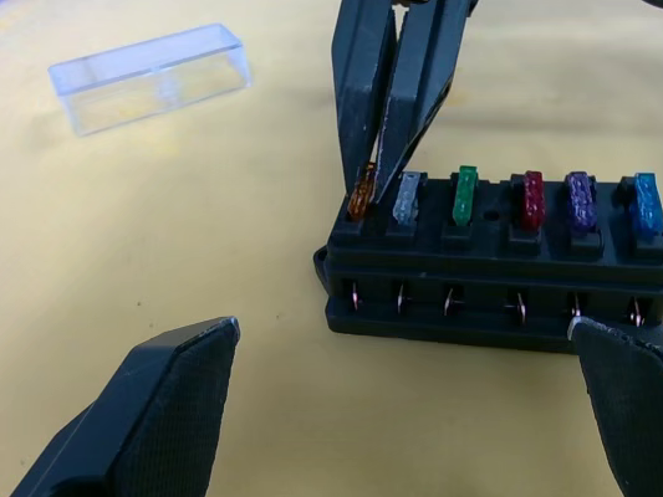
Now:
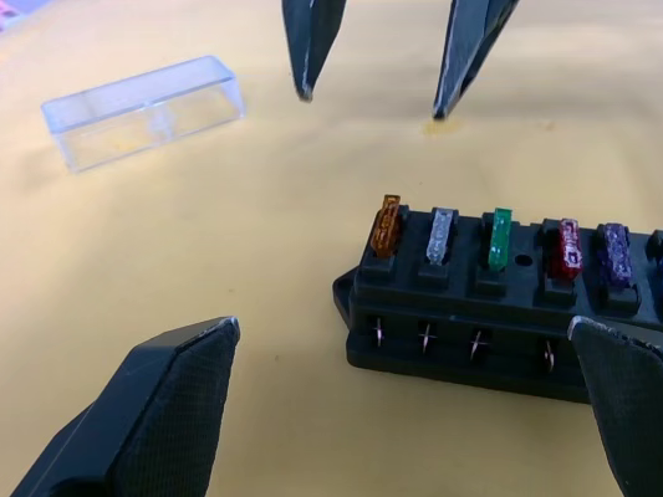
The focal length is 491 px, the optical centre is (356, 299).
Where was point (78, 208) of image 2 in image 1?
[84, 169]
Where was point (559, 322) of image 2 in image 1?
[525, 271]
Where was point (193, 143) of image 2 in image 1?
[196, 111]
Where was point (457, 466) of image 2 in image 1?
[422, 408]
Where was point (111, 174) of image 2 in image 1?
[116, 139]
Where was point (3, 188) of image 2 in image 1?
[14, 150]
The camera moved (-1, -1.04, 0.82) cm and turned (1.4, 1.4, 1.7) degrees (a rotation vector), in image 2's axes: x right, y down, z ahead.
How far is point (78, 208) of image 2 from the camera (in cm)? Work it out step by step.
Same point in image 1: (84, 169)
Lens distortion: small
Without the rotation = (84, 169) rotated by (-1.4, -1.4, -1.7) degrees = (66, 188)
Disparity in y = 188 − 208 = -20 px
Pixels from centre = 188 − 299 = -111 px
Depth = (focal length × move down − pixels from centre × move ahead) / disparity = (491 × (-1.04) − (-111) × 0.82) / (-20) = (-510.64 − (-91.02)) / (-20) = -419.62 / (-20) = 21.0 cm
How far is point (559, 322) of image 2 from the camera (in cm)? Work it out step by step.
Same point in image 1: (525, 271)
Lens distortion: small
Without the rotation = (525, 271) rotated by (-1.4, -1.4, -1.7) degrees = (511, 278)
Disparity in x = 511 − 559 = -48 px
Pixels from centre = 511 − 356 = 155 px
Depth = (focal length × move right − pixels from centre × move ahead) / disparity = (491 × (-1) − 155 × 0.82) / (-48) = (-491 − 127.1) / (-48) = -618.1 / (-48) = 12.9 cm
